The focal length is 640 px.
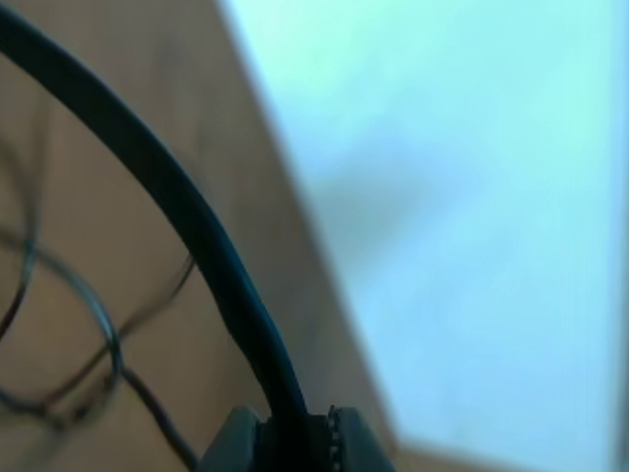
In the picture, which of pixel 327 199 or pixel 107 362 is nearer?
pixel 107 362

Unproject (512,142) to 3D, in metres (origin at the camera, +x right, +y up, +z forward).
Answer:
(0.185, 0.088, 0.602)

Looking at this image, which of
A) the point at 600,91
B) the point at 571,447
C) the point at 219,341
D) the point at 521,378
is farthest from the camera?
the point at 571,447

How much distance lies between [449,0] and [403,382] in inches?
26.97

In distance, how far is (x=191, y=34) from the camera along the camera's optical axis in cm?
57.6

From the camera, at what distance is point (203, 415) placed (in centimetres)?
66.6

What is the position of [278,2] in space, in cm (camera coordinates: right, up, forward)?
(-3.5, 22.1, 59.8)

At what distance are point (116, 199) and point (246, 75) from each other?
0.210 meters

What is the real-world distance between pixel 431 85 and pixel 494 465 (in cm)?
78.1

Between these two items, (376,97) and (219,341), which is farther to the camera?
(219,341)

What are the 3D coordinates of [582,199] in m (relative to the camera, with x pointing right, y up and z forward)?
(0.256, 0.035, 0.617)

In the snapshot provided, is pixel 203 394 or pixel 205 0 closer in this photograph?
pixel 205 0

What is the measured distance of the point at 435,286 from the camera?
82.4 cm

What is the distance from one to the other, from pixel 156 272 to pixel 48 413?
15.0cm

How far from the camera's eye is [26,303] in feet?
1.519

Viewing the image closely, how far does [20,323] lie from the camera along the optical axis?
46.2 centimetres

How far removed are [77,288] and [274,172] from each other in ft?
0.933

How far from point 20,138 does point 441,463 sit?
3.131 feet

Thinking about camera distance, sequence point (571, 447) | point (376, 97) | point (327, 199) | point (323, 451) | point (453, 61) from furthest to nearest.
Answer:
point (571, 447)
point (327, 199)
point (376, 97)
point (453, 61)
point (323, 451)

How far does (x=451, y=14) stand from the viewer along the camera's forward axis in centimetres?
53.1

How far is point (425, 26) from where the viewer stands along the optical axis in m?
0.549

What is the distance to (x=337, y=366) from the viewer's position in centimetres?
92.8

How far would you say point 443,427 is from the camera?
43.80 inches
